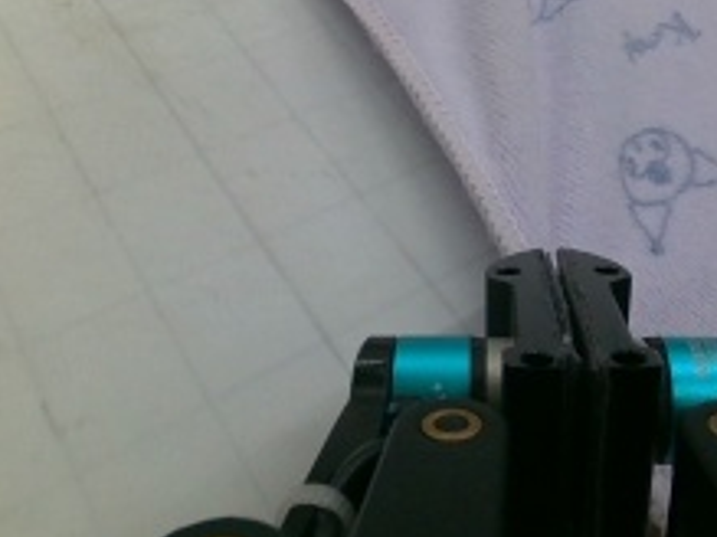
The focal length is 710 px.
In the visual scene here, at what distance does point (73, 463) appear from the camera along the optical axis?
10.9 centimetres

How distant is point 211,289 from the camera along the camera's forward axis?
0.12 meters

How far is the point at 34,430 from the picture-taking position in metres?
0.11

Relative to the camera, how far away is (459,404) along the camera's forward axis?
0.242ft

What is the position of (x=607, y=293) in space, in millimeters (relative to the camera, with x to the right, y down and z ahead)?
(32, 3, 88)

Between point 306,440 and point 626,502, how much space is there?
5.0cm

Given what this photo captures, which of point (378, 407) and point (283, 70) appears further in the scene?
point (283, 70)

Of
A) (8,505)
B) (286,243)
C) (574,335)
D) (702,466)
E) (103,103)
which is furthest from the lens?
(103,103)

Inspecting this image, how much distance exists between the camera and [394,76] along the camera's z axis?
0.505 ft

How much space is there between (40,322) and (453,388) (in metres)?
0.07

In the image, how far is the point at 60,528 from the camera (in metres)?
0.10

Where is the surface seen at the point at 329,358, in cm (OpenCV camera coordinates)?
(-0.4, 1.5, 11.7)

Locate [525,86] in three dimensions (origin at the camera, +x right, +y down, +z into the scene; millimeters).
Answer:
(36, -39, 148)

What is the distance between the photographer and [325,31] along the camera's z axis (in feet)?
0.54

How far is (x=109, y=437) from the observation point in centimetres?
11.1

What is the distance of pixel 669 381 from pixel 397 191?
73mm

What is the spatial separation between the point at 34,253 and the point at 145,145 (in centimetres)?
2.9

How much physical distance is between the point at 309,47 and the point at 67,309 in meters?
0.08

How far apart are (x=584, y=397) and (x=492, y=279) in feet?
0.07

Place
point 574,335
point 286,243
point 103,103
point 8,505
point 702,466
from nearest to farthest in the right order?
point 702,466 < point 574,335 < point 8,505 < point 286,243 < point 103,103

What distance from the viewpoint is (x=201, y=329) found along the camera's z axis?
0.12 m

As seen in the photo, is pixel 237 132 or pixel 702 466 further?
pixel 237 132
